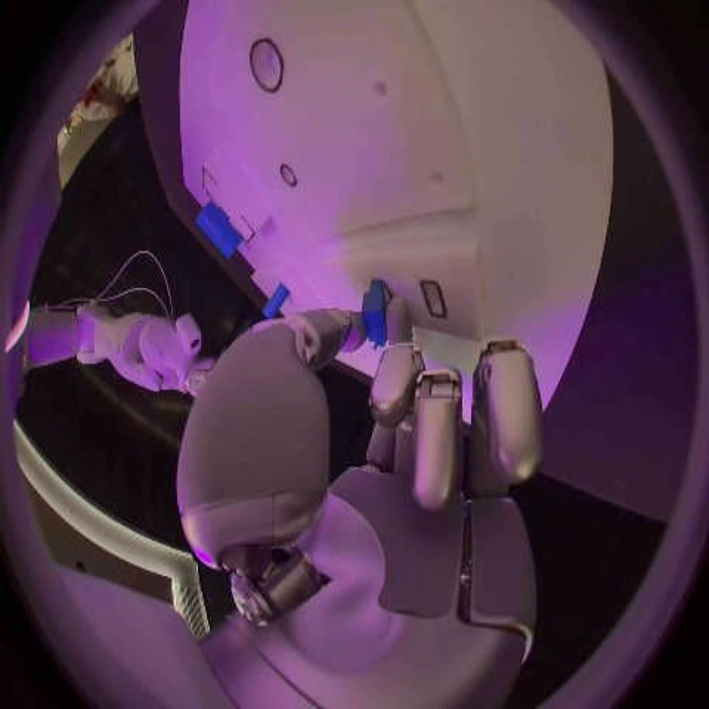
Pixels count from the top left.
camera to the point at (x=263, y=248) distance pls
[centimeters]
21.5cm from the camera.

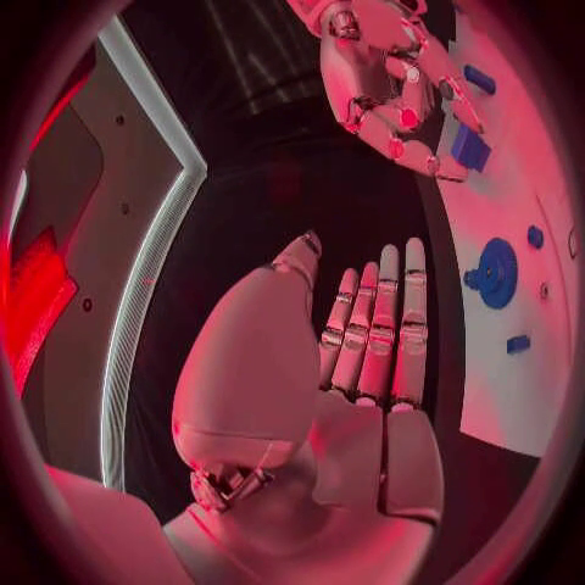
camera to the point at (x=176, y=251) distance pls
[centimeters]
99.4cm from the camera.

